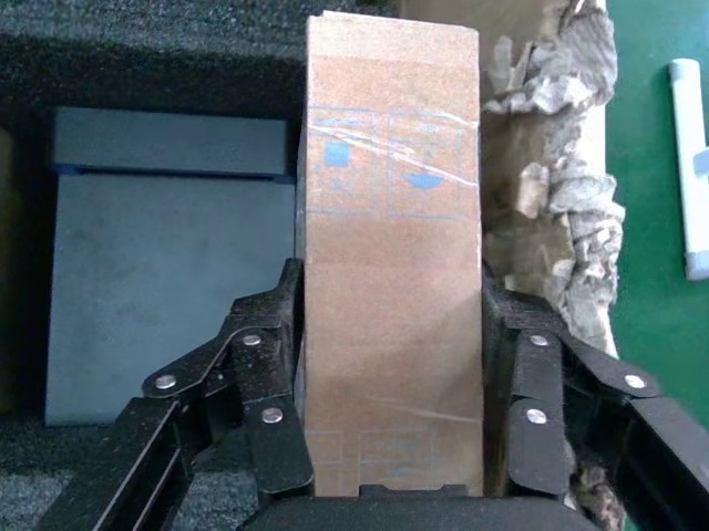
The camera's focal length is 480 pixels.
[request] Does this frame include the box? Return a boolean.
[reply] true
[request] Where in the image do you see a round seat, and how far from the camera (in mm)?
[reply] I don't see any round seat in this image.
[request] Tell me the distance from the viewpoint to the spot at x=284, y=406. Reply in plain English.
[reply] About 93 millimeters from the camera.
